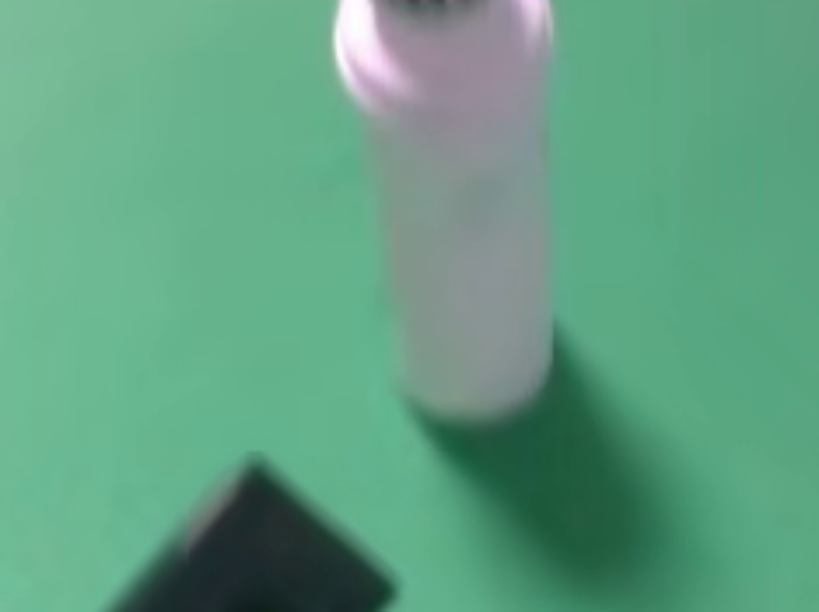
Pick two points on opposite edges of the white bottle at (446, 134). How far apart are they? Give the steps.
True span ≈ 3.4 cm
Opposite edges: (366, 135), (548, 133)
Apparent span = √((548 − 366)² + (135 − 133)²) = 182 px
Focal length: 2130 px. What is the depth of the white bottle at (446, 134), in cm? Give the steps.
Distance from the camera = focal length × true span / apparent span = 2130 × 3.4 / 182 = 39.8 cm
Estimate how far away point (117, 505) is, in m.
0.467
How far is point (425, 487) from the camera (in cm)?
46.8
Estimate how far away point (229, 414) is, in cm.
47.8
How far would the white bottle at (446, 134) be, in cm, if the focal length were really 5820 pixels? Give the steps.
Distance from the camera = focal length × true span / apparent span = 5820 × 3.4 / 182 = 108.7 cm
